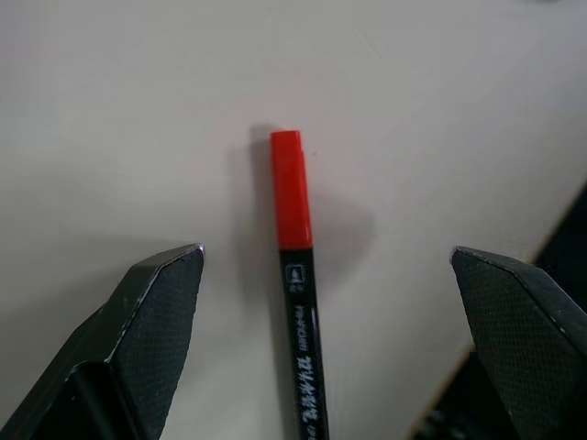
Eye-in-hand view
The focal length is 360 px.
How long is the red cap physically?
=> approximately 36 millimeters
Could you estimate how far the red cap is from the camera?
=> approximately 108 millimeters
